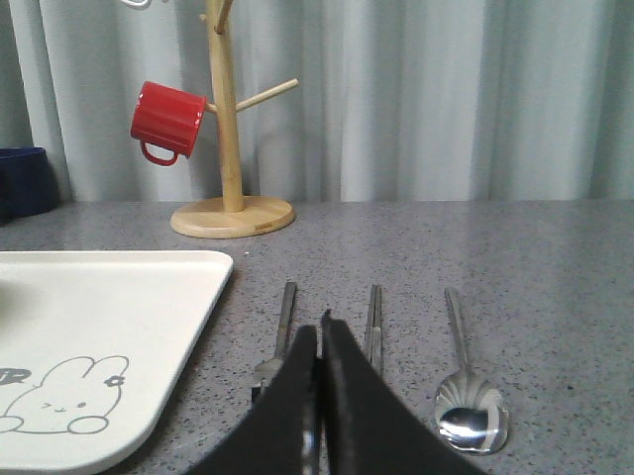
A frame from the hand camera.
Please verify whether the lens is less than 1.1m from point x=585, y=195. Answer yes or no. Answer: Yes.
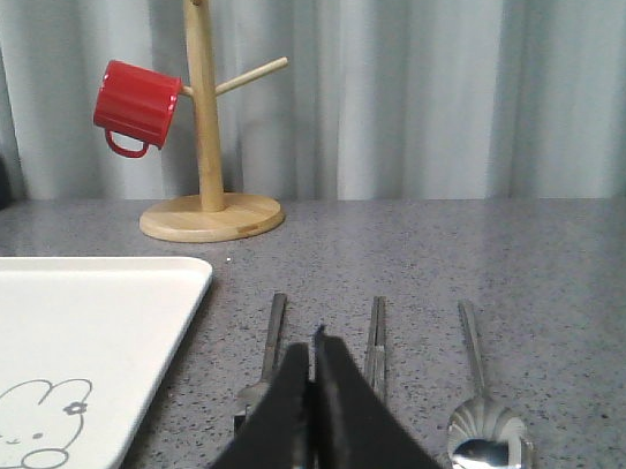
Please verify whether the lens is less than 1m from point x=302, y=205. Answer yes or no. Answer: Yes.
